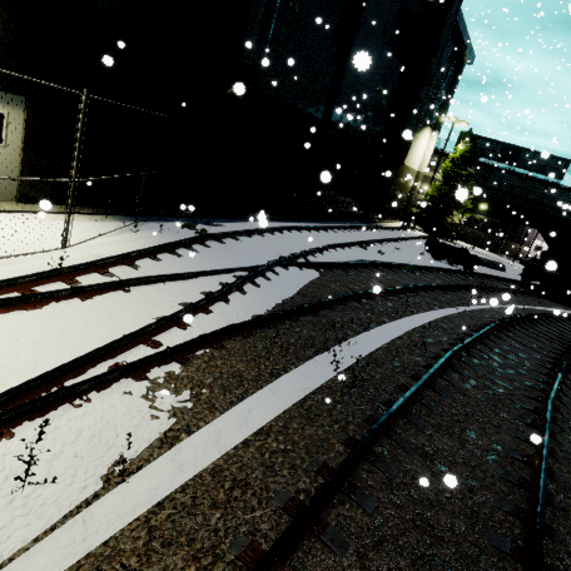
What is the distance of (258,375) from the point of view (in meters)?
6.19

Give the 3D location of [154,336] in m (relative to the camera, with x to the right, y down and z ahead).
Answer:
(-1.88, 0.74, 6.13)

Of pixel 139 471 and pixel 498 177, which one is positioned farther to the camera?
pixel 498 177

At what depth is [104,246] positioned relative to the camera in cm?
918

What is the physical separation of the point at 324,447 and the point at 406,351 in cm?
424

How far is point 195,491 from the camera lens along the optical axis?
403 centimetres

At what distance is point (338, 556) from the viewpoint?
11.8 ft

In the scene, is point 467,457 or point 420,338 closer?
point 467,457

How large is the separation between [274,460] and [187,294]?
4084 millimetres

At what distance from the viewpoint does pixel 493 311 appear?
14.5 metres

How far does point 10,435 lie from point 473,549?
4.64 meters

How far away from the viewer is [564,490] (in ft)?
17.3

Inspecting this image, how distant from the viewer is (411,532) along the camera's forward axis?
402 centimetres

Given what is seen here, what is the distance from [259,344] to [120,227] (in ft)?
19.8

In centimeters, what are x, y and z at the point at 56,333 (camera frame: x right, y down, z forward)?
(-296, 63, 565)

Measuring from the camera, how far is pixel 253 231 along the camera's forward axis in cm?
1395

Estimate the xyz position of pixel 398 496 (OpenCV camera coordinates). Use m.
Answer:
(1.30, 2.39, 4.45)

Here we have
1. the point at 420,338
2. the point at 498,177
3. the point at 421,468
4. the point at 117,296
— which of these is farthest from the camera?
the point at 498,177

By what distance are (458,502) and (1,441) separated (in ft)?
15.6

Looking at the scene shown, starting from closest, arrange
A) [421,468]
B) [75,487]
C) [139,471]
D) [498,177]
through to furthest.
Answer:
[75,487] → [139,471] → [421,468] → [498,177]

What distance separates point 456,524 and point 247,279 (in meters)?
6.30

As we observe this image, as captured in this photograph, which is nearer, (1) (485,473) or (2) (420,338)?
(1) (485,473)

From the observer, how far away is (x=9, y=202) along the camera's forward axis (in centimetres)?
1051
